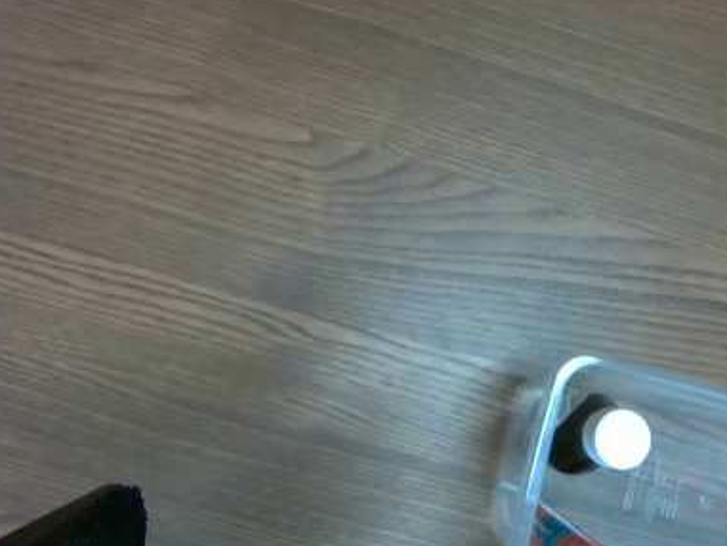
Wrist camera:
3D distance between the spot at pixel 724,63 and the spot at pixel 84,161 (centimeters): 46.9
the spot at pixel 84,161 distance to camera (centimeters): 42.8
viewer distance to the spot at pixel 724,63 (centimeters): 45.7
